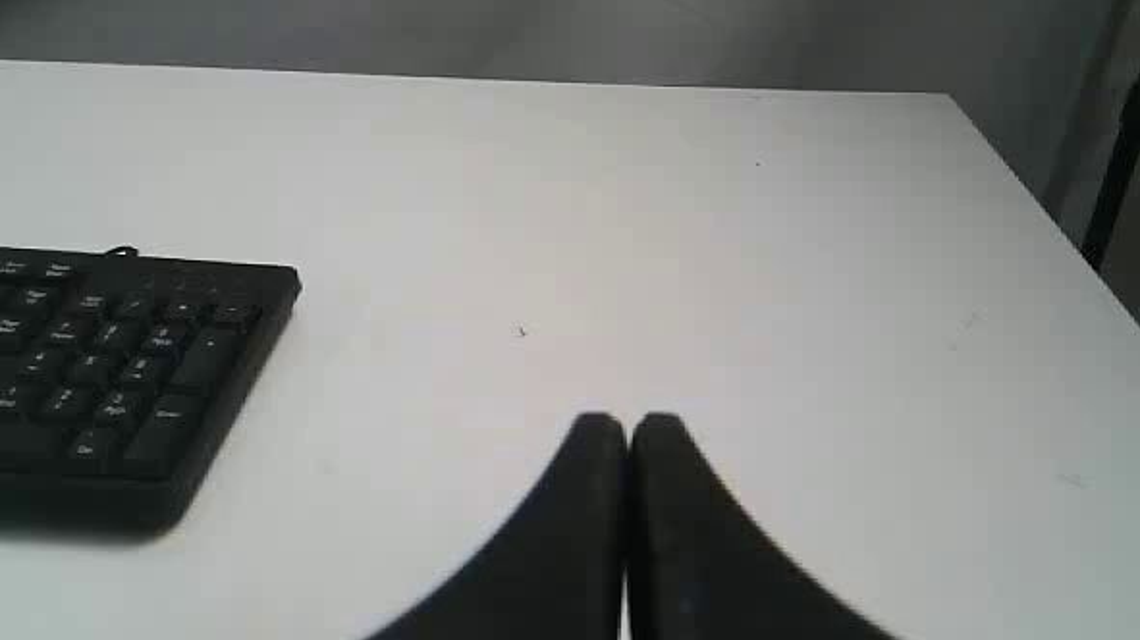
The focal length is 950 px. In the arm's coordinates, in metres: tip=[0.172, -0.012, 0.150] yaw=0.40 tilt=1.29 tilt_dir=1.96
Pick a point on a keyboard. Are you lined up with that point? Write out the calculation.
Keyboard: at (135, 353)
Going straight down, the gripper lands: below the image
Error right in the image ≈ -0.168 m
Error up in the image ≈ 0.187 m
Image right, in the arm's axes = (cos(yaw), sin(yaw)) = (cos(0.40), sin(0.40)) = (0.921, 0.389)
Image up, in the arm's axes = (-sin(yaw), cos(yaw)) = (-0.389, 0.921)
Move = error right * image right + error up * image up = -0.168 * (0.921, 0.389) + 0.187 * (-0.389, 0.921) = (-0.227, 0.107) m
New position = tip + move = (0.172, -0.012) + (-0.227, 0.107) = (-0.055, 0.095) m
Distance to move = sqrt((-0.227)^2 + 0.107^2) = 0.251 m
Lined up (within 0.02 m)? 0.251 >= 0.02, so no
